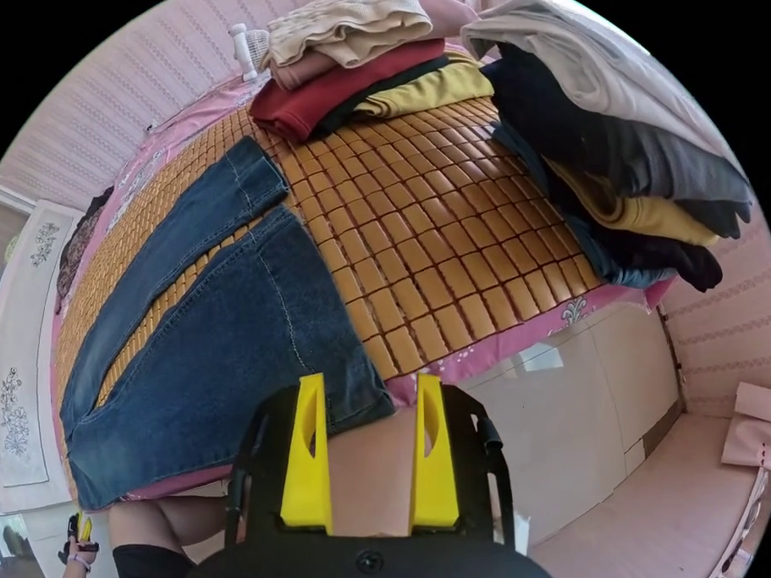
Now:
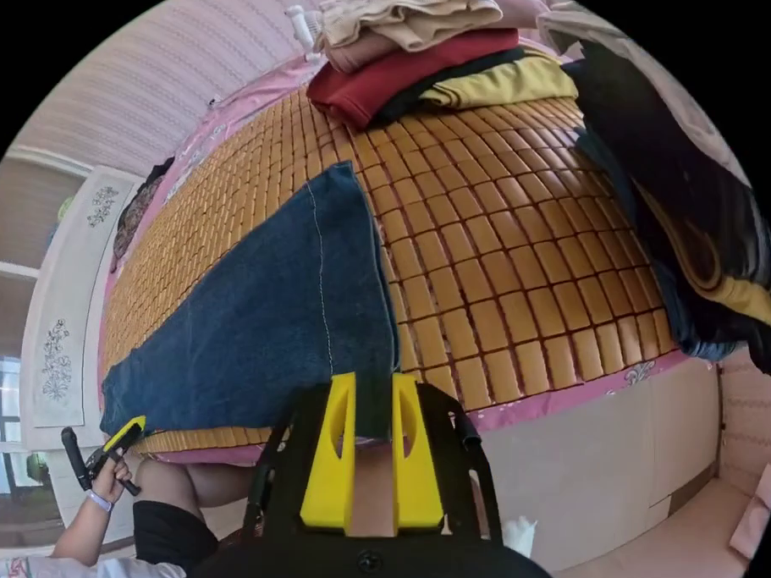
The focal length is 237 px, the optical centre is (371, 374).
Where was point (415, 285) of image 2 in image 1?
[365, 266]
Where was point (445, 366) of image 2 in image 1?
[402, 327]
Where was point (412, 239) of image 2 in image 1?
[357, 230]
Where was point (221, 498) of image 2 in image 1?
[198, 532]
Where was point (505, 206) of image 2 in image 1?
[434, 194]
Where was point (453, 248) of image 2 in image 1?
[393, 232]
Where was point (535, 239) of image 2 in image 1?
[461, 216]
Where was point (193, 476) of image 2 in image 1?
[167, 513]
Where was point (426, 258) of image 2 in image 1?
[372, 243]
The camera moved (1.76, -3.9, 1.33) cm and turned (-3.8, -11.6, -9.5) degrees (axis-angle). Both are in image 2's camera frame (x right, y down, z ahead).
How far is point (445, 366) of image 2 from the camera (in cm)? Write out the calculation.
Match in image 1: (402, 327)
Lens distortion: small
Corrected for the turn = (402, 327) rotated by (3.8, 11.6, 9.5) degrees = (463, 318)
Parallax in y = 318 − 366 = -48 px
Pixels from centre = 318 − 374 = -56 px
Depth = (focal length × move down − pixels from centre × move ahead) ÷ parallax = (237 × (-3.9) − (-56) × 1.33) ÷ (-48) = (-924.3 − (-74.48)) ÷ (-48) = -849.82 ÷ (-48) = 17.7 cm
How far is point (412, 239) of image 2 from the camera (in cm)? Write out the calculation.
Match in image 1: (357, 230)
Lens distortion: too large to triangulate
Estimated depth ≈ 19.1 cm
